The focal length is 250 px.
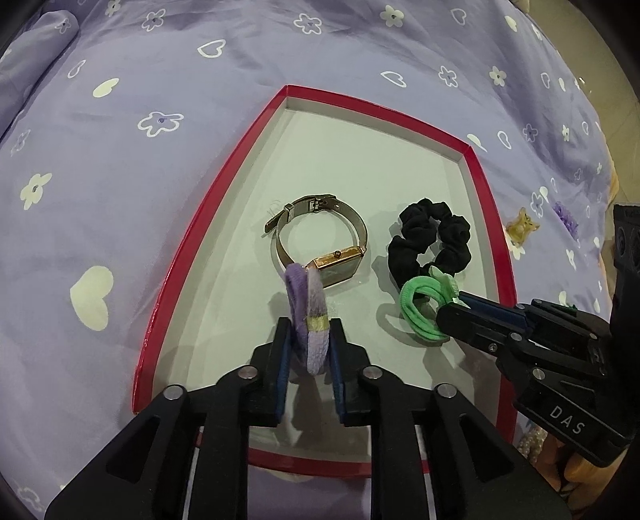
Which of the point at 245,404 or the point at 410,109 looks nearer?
the point at 245,404

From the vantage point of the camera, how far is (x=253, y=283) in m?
0.137

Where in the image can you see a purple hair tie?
(310, 309)

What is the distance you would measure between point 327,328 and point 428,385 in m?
0.082

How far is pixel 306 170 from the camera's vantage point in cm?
18.1

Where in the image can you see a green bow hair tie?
(416, 315)

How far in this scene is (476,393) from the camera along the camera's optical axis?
0.407 feet

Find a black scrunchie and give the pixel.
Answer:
(432,245)

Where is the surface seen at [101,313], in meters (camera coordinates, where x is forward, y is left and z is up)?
(0.103, 0.119, -0.029)

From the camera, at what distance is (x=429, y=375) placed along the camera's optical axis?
0.419 feet

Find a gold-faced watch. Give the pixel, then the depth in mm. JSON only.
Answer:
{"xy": [320, 240], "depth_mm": 157}

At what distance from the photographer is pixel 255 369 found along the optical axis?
0.079 meters

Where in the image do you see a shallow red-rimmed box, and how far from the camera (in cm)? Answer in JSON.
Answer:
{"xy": [477, 176], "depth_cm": 19.6}

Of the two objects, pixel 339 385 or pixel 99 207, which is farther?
pixel 99 207

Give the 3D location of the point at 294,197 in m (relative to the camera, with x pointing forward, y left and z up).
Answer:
(0.168, 0.010, 0.046)

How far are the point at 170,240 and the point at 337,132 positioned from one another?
174 mm

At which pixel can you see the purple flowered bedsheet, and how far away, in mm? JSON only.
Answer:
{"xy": [141, 159], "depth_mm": 145}

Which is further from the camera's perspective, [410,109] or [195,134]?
[410,109]

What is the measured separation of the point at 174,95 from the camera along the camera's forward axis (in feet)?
0.581

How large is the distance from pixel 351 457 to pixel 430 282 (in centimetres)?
10.5

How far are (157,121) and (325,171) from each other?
15.9cm

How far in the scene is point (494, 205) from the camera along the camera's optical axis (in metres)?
0.169

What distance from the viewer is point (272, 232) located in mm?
153
